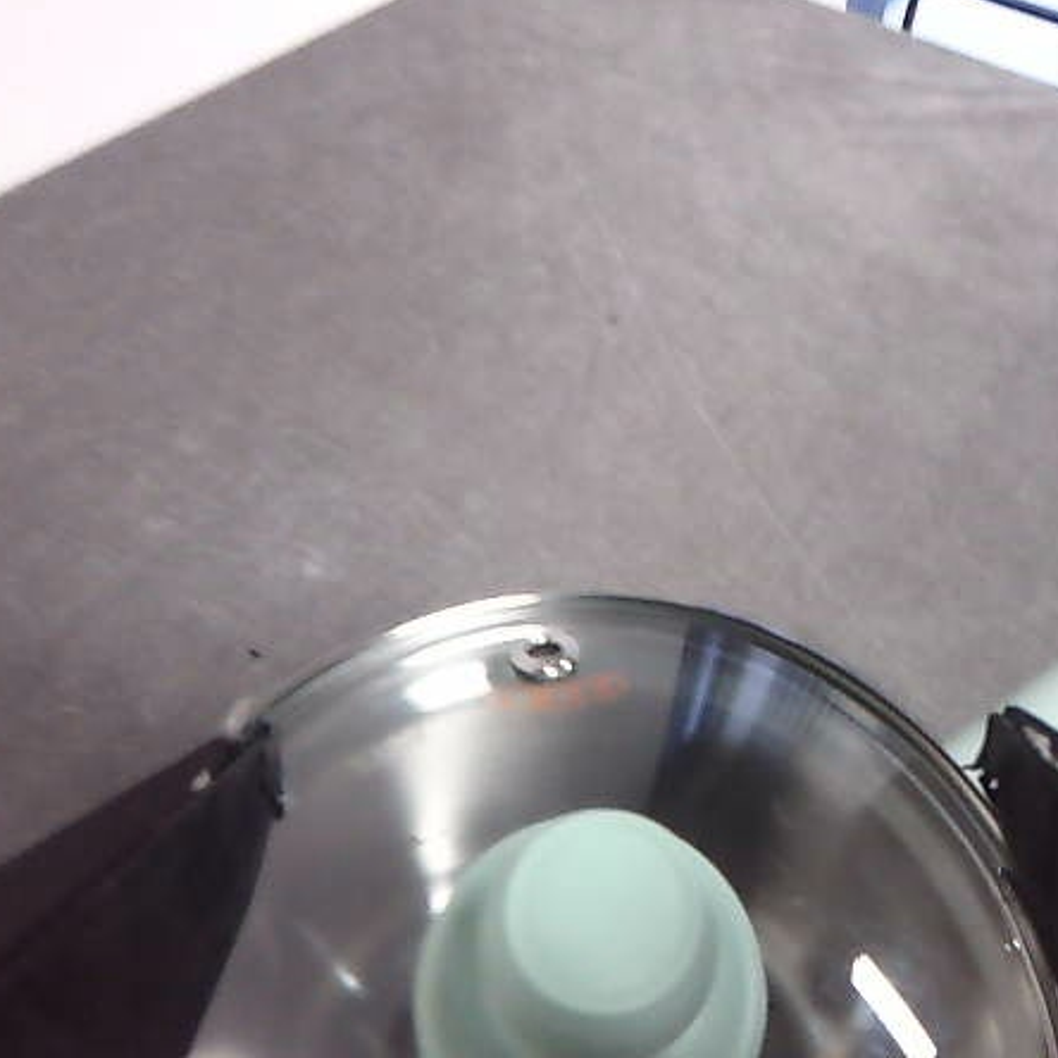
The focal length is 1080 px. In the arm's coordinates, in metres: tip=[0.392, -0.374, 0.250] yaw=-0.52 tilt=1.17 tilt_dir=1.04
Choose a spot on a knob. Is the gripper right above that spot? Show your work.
Knob: pixel (589, 944)
Spot straight below the gripper: (639, 862)
Gap right in the picture ≈ -0.007 m
Gap up in the picture ≈ -0.011 m
Picture right, in the arm's axes = (cos(yaw), sin(yaw)) = (cos(-0.52), sin(-0.52)) = (0.868, -0.497)
Picture up, in the arm's axes = (-sin(yaw), cos(yaw)) = (0.497, 0.868)
Move = gap right × picture right + gap up × picture up = -0.007 × (0.868, -0.497) + (-0.011) × (0.497, 0.868) = (-0.012, -0.006) m
Goal = tip + move = (0.392, -0.374) + (-0.012, -0.006) = (0.380, -0.380) m
Length of the move = √((-0.012)² + (-0.006)²) = 0.013 m
Lined up (within 0.02 m)? 0.013 < 0.02, so yes
